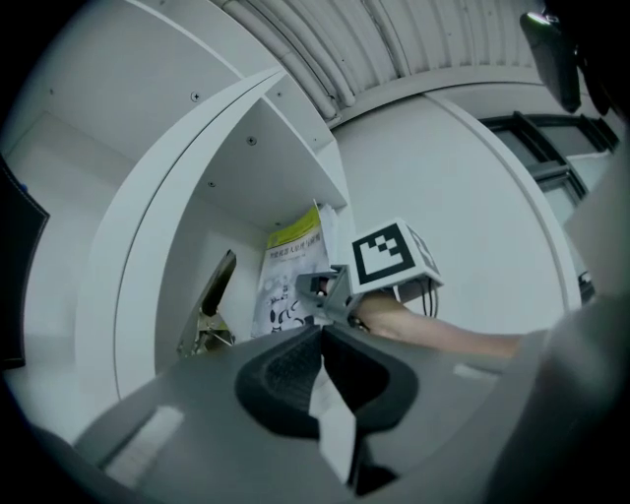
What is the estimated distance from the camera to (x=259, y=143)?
181 mm

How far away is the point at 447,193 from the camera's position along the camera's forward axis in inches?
19.59

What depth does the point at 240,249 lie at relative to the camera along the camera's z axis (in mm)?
334

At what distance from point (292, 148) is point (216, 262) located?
0.264m

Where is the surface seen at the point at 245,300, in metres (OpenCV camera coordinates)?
(-0.169, 0.113, 0.313)

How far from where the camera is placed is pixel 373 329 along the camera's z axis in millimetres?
133

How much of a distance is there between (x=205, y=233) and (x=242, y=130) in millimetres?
215

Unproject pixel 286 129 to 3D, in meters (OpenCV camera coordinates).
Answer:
(-0.044, -0.169, 0.169)

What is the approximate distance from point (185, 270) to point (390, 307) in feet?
1.083

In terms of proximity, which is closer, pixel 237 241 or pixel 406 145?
pixel 237 241

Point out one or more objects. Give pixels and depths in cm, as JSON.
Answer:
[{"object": "thin book", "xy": [290, 281], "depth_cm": 27.3}, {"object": "metal clip-like stand", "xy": [209, 314], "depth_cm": 12.3}]

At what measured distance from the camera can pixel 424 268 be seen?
100mm

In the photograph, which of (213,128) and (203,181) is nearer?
(213,128)

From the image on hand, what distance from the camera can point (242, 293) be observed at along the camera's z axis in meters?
0.311

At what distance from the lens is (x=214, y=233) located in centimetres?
28.3

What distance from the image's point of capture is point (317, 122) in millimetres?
391

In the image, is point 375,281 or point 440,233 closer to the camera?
point 375,281

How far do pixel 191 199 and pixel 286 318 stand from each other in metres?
0.308
